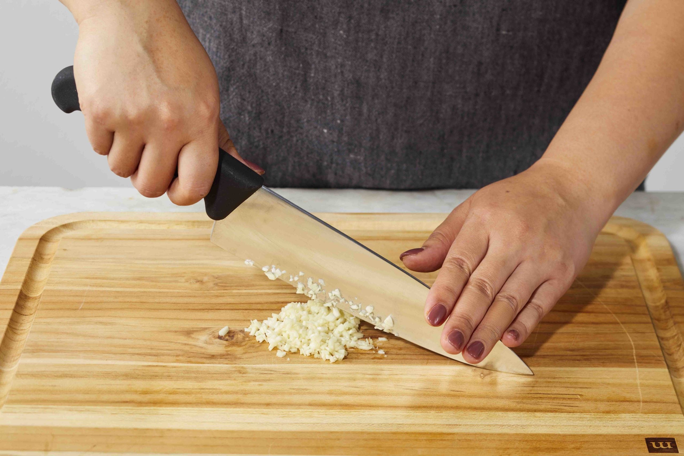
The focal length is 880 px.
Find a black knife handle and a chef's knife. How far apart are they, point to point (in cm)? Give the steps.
Black knife handle: pixel (226, 172), depth ~ 47.7 cm
Chef's knife: pixel (312, 252), depth ~ 51.0 cm
Gap across the image ~ 6.3 cm
Depth gap = 51.0 - 47.7 = 3.3 cm
Total distance = sqrt(gap across the image**2 + depth gap**2) = sqrt(6.3**2 + 3.3**2) = 7.1 cm
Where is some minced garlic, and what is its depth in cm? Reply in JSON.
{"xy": [316, 323], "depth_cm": 51.7}
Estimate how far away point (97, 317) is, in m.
0.526
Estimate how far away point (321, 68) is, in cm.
60.9
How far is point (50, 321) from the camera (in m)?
0.521
